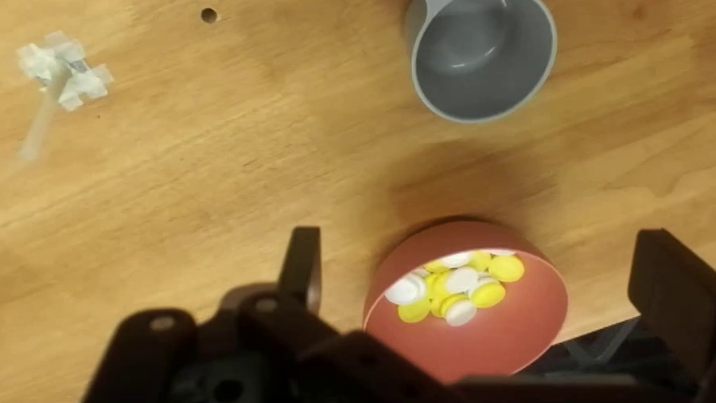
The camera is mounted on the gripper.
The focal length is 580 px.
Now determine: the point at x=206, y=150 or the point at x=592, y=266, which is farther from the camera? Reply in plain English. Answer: It would be the point at x=592, y=266.
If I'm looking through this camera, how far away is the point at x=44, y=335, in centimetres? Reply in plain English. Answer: The point at x=44, y=335 sits about 51.3 centimetres away.
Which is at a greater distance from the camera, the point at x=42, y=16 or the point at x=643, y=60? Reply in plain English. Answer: The more distant is the point at x=643, y=60.
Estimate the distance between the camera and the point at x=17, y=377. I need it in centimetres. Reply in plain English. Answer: That's 54.2 centimetres.
